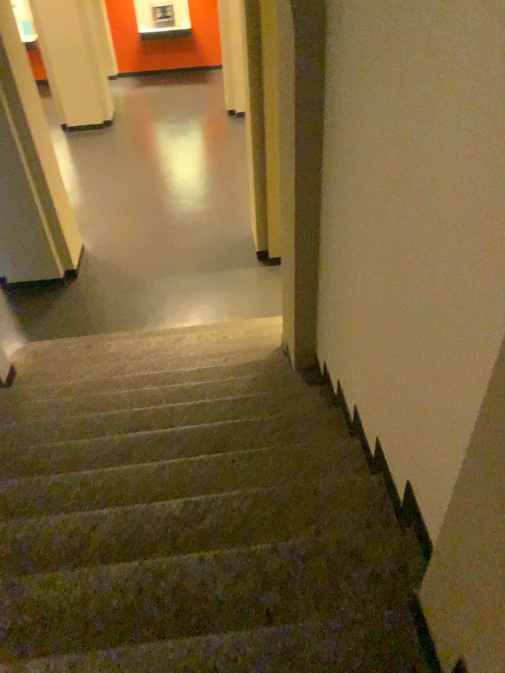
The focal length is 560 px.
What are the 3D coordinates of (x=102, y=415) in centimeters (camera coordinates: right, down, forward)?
(-81, 47, 302)

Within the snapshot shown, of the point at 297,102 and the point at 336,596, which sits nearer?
the point at 336,596

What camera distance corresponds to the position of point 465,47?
1035mm

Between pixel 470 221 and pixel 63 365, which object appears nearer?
pixel 470 221

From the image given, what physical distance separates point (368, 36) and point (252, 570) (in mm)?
1591

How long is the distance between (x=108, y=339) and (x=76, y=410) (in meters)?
1.74

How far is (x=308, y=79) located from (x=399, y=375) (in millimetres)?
1324

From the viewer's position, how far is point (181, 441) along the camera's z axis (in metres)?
2.61

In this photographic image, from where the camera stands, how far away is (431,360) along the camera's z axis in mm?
1386

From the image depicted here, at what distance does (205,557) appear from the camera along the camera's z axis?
169cm

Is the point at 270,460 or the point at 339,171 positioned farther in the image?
the point at 270,460

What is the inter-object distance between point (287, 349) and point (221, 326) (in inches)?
60.0

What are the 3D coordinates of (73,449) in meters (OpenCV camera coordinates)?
(-0.84, 0.57, 2.62)

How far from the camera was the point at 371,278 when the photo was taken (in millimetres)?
1870

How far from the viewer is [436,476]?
4.74 ft

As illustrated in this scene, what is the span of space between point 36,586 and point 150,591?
350 mm

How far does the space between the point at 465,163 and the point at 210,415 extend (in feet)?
6.78

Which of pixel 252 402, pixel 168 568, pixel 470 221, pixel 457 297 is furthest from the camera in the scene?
pixel 252 402

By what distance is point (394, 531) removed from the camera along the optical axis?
1.78m

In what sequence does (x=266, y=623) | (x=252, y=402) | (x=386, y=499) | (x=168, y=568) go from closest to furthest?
(x=266, y=623) < (x=168, y=568) < (x=386, y=499) < (x=252, y=402)

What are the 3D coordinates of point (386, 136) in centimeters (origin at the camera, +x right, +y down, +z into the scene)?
(37, -53, 153)

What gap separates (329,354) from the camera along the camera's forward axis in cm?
280

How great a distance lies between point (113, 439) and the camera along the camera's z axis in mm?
2705
